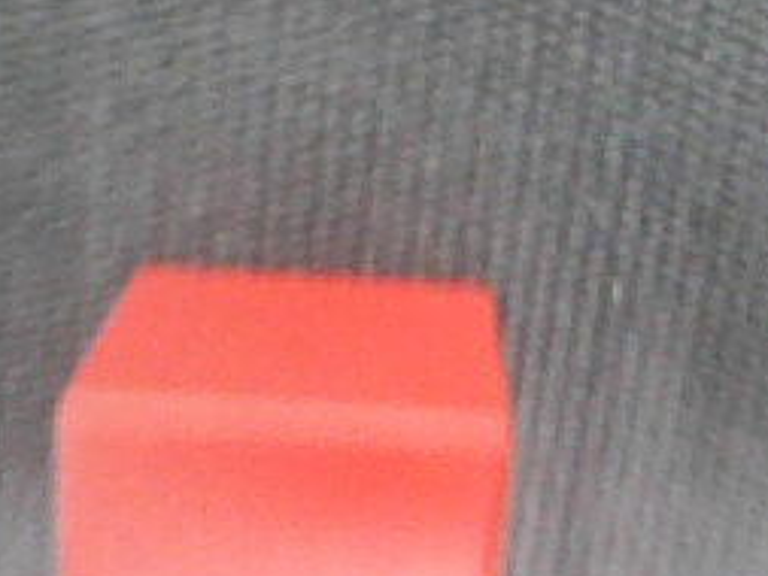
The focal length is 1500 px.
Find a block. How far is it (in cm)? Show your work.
Location: (280, 550)
Edges: (55, 530), (498, 556)
Apparent size = sqrt((498 - 55)^2 + (556 - 530)^2) = 444 px
Actual size ≈ 3.1 cm
Depth = focal length * actual size / apparent size = 1500 * 3.1 / 444 = 10.5 cm
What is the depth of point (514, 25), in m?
0.125
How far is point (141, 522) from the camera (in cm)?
10.5
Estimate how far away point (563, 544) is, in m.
0.140
